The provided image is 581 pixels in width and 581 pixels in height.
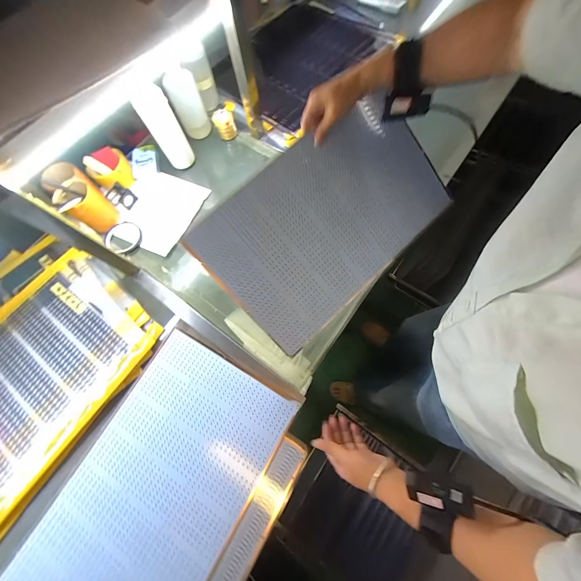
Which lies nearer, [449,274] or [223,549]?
[223,549]

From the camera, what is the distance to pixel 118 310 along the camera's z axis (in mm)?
546

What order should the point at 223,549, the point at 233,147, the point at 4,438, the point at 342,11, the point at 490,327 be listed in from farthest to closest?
the point at 342,11, the point at 233,147, the point at 4,438, the point at 223,549, the point at 490,327

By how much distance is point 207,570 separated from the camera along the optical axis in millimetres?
409

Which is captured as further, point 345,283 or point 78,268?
point 78,268

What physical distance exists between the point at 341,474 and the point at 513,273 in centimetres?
37.9

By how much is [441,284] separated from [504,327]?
94.8cm

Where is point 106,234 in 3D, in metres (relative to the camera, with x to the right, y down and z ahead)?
(-0.454, -0.138, 0.608)

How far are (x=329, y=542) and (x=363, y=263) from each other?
843 millimetres

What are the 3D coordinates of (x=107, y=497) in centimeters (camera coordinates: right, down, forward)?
(-33.4, 37.8, 44.9)

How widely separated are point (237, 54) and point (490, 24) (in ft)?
1.781

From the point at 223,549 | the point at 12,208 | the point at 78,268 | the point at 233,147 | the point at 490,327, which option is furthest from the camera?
the point at 233,147

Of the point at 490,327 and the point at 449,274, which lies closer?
the point at 490,327

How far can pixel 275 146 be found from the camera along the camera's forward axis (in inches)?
27.46

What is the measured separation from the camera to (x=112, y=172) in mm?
624

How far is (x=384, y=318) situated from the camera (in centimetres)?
117.8

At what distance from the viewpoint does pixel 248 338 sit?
534mm

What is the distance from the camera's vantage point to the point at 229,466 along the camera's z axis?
45.4 centimetres

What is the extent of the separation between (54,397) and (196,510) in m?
0.353

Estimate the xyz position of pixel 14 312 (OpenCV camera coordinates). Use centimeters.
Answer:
(-61.5, 4.9, 54.8)

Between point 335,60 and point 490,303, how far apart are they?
0.943 metres

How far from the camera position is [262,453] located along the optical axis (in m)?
0.456

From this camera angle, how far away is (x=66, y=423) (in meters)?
0.479
